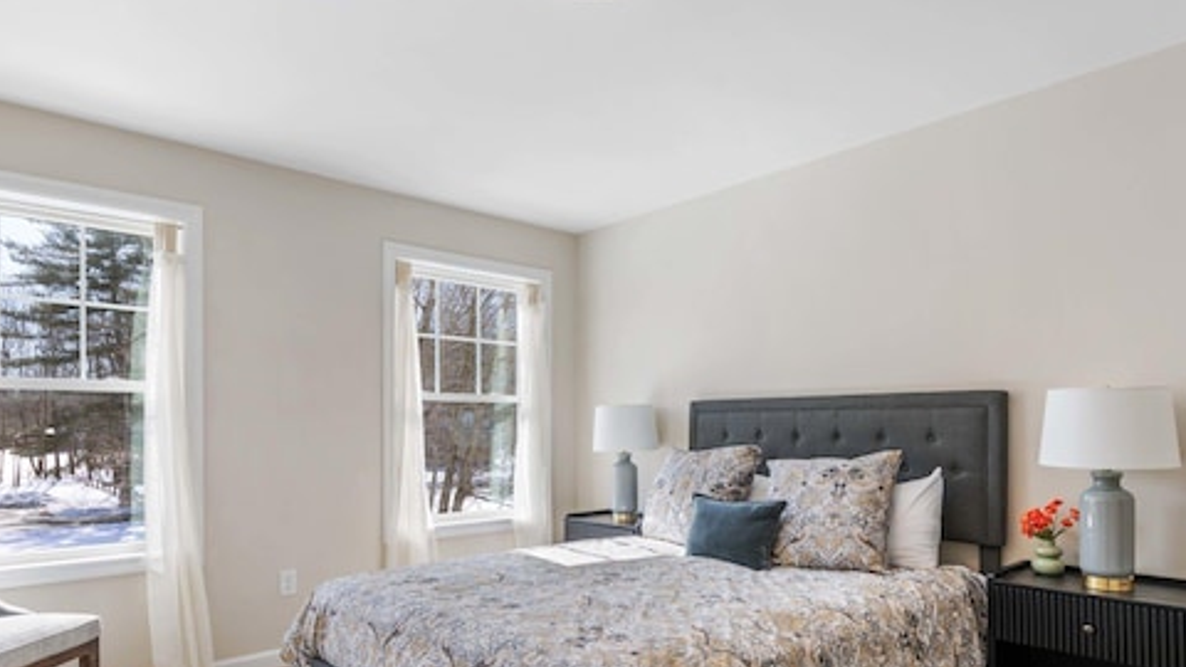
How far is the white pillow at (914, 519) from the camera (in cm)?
292.2
